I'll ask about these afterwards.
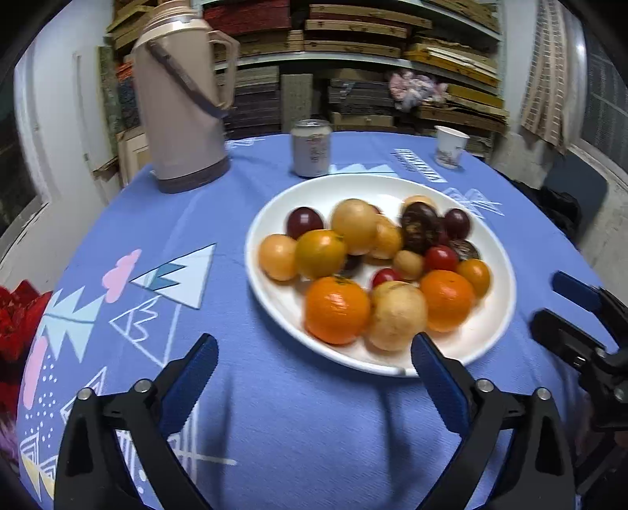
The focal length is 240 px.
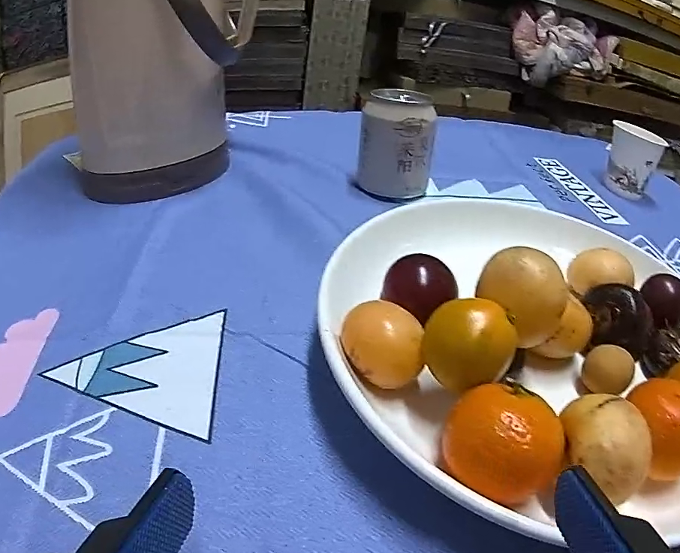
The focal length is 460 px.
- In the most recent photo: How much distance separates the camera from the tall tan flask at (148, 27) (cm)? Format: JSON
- {"answer_cm": 31}
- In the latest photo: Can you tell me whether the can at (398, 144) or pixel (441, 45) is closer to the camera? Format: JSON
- {"answer": "can at (398, 144)"}
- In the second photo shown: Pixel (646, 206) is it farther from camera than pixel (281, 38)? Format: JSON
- {"answer": false}
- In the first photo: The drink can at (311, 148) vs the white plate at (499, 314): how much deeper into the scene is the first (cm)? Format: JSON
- {"answer_cm": 18}
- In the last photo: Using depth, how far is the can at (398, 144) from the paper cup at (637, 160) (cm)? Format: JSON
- {"answer_cm": 31}
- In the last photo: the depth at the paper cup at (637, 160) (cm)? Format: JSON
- {"answer_cm": 45}
